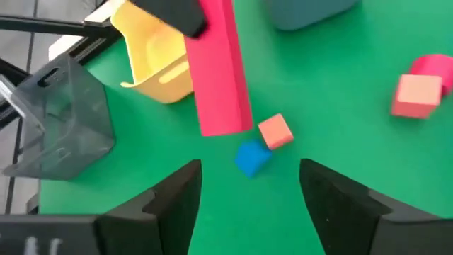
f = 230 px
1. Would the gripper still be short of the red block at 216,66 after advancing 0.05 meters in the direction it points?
No
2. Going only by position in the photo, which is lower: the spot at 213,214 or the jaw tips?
In the photo, the spot at 213,214 appears lower than the jaw tips.
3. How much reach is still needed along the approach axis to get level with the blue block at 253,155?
136 millimeters in the pointing direction.
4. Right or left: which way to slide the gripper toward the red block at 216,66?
Looks like left.
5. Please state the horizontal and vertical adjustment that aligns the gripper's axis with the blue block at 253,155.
Move 19 millimeters right and 65 millimeters down.
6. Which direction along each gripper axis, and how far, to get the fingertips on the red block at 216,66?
Move 16 millimeters left, 44 millimeters up and 20 millimeters forward.
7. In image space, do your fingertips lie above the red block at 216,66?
No.
